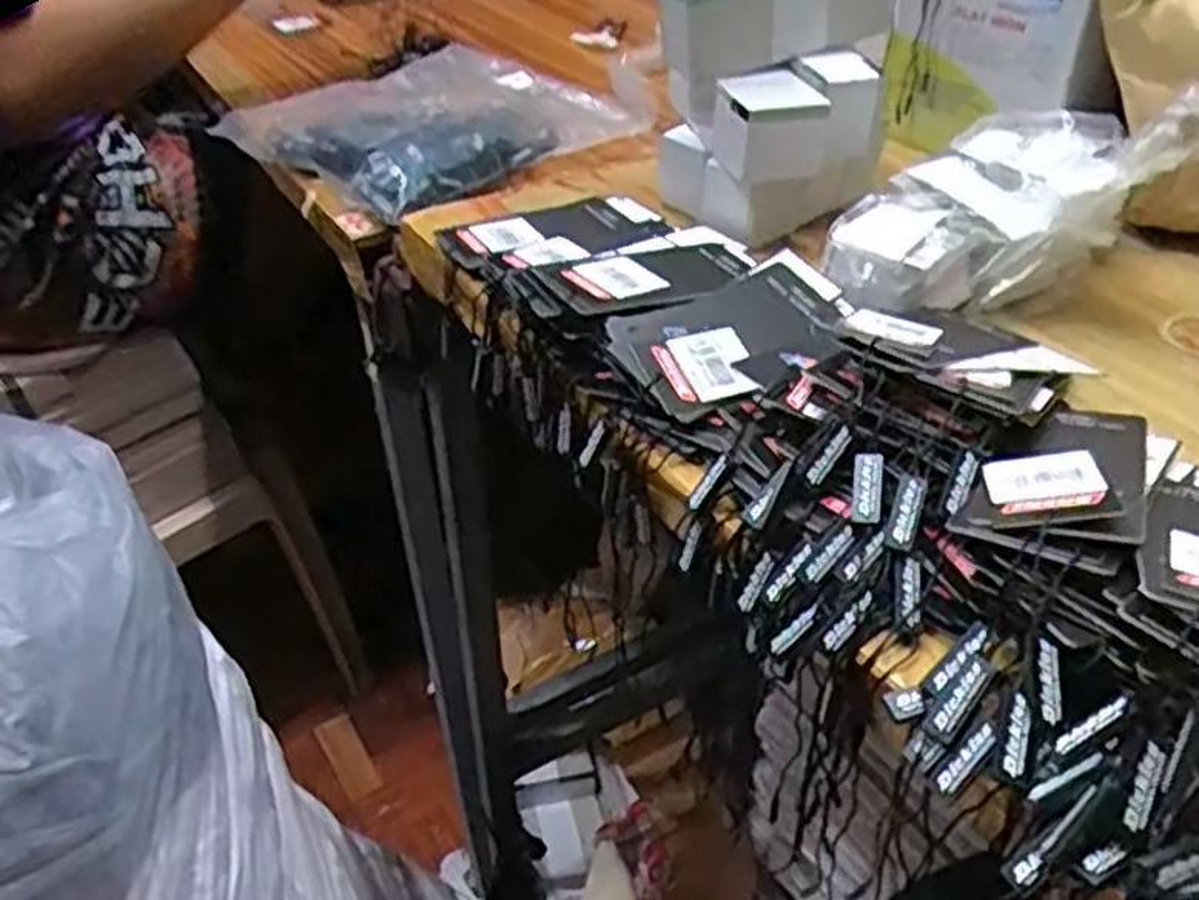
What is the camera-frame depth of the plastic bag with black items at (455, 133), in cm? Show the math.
Edges: (210, 131), (648, 113)
Physical size across the view ≈ 31.3 cm
Size in pixels = √((648 − 210)² + (131 − 113)²) = 438 px
Focal length ≈ 1010 px
Depth = focal length × physical size / size in pixels = 1010 × 31.3 / 438 = 72.2 cm
